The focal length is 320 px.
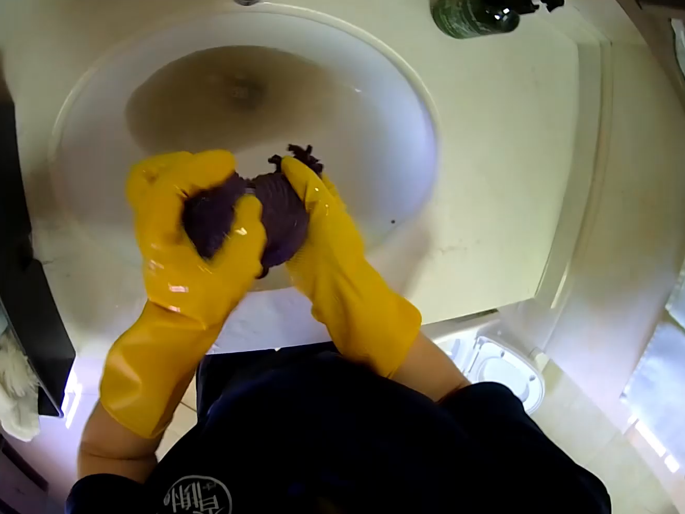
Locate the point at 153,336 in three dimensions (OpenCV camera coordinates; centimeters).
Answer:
(-13.5, 5.9, 19.8)

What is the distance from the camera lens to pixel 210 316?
19.8 cm

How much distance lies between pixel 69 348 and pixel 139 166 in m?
0.349

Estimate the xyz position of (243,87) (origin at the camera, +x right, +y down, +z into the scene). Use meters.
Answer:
(-0.135, -0.242, 0.394)

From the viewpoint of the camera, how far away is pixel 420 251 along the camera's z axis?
1.499 feet

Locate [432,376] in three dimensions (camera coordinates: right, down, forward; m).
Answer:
(0.095, 0.121, 0.305)

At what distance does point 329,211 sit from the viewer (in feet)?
0.903

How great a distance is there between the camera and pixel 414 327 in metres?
0.298

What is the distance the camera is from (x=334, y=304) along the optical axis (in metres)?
0.290

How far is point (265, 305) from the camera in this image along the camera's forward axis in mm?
411

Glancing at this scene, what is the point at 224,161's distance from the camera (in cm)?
19.3

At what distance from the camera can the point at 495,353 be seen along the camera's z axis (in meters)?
1.190

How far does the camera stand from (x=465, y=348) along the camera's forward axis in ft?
4.200
